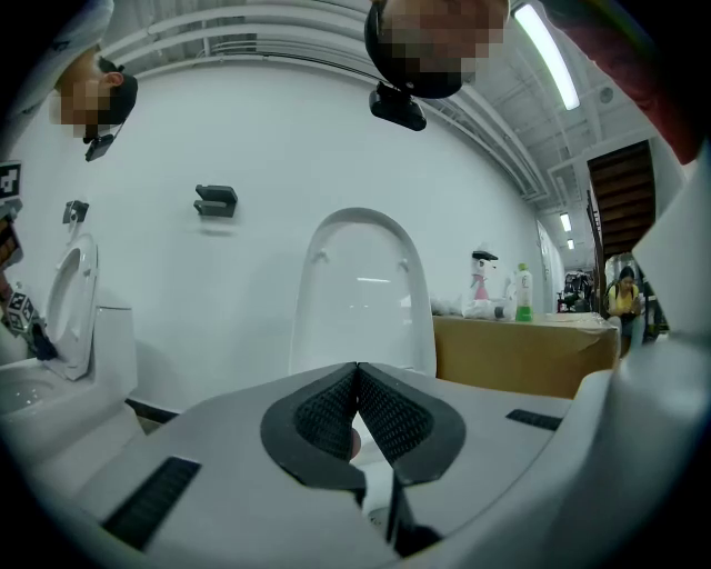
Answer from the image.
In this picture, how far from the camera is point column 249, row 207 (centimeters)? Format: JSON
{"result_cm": 67}
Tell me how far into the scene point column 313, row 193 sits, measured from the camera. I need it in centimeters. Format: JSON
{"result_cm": 79}
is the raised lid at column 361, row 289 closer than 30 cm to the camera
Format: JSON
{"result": false}
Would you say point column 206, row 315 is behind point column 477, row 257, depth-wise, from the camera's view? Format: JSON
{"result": false}
